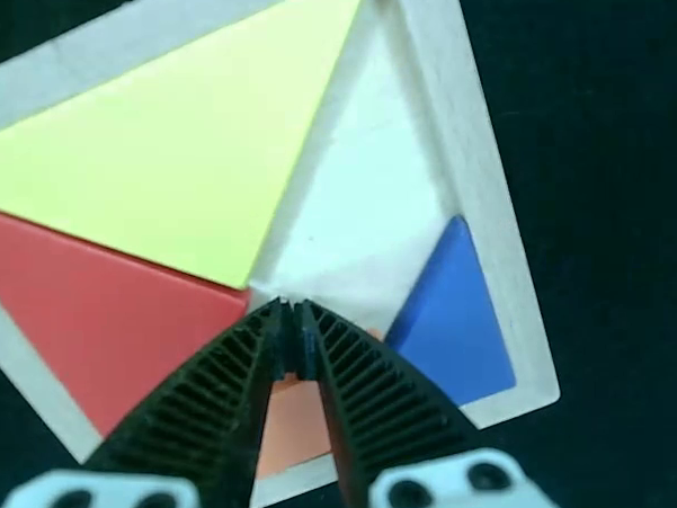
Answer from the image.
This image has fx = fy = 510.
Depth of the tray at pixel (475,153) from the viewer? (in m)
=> approx. 0.120 m
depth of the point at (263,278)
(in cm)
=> approx. 13.1 cm
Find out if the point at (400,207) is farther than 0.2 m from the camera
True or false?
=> false
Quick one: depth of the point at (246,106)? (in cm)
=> approx. 11.2 cm
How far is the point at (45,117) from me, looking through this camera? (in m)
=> approx. 0.110 m
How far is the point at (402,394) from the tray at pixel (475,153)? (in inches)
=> approx. 2.3 in
